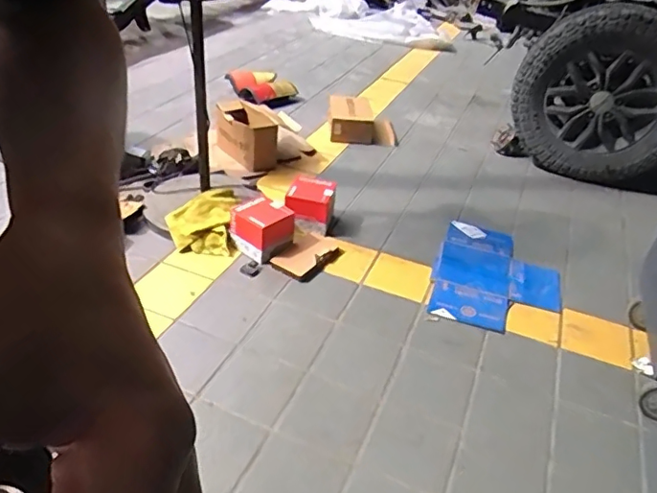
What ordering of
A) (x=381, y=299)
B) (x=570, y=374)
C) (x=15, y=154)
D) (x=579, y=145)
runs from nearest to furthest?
(x=15, y=154)
(x=570, y=374)
(x=381, y=299)
(x=579, y=145)

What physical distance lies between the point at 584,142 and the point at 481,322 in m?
1.06

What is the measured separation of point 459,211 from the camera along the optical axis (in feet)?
6.93

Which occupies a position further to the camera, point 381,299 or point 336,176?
point 336,176

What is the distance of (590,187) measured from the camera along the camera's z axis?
2.26 m

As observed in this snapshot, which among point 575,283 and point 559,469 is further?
point 575,283

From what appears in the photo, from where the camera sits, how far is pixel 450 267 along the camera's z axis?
179.8 centimetres

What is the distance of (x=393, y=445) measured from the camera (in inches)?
50.52

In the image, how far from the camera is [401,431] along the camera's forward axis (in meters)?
1.31

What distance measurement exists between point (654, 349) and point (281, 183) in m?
1.42

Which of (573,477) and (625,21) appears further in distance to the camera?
(625,21)

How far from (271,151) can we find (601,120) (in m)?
1.33

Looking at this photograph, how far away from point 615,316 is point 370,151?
4.265ft

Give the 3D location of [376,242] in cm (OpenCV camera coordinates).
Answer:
(17.0, -1.5, 192.5)

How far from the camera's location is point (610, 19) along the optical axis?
2.04 meters

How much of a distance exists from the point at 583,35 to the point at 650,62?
12.16 inches

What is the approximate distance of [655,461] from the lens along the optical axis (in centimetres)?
128.7

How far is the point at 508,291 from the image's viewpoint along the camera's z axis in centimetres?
171.5

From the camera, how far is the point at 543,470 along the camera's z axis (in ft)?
4.00

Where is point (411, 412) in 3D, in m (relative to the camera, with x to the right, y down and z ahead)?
(0.206, 0.413, 1.358)

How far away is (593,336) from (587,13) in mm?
1314

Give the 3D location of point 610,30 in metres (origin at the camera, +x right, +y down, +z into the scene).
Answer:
(1.066, -0.817, 2.066)

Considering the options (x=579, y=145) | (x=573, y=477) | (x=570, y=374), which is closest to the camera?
(x=573, y=477)
